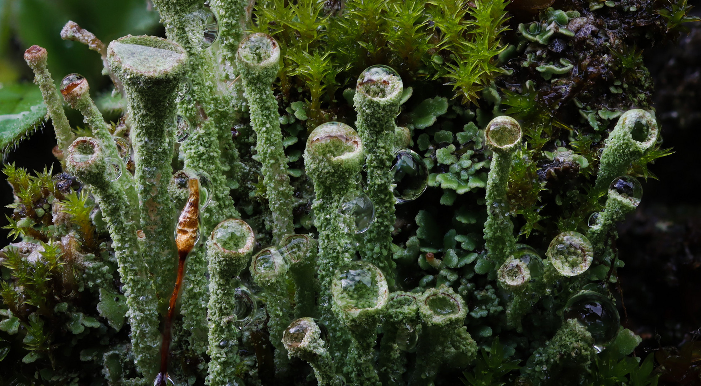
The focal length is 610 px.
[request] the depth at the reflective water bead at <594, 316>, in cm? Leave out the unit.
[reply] 3.4
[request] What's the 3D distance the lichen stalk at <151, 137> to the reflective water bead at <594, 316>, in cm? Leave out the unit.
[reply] 2.5
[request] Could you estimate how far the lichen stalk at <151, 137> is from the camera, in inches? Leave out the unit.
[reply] 1.2
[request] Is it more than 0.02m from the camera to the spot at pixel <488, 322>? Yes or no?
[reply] Yes
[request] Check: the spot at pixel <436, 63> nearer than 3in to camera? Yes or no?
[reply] Yes
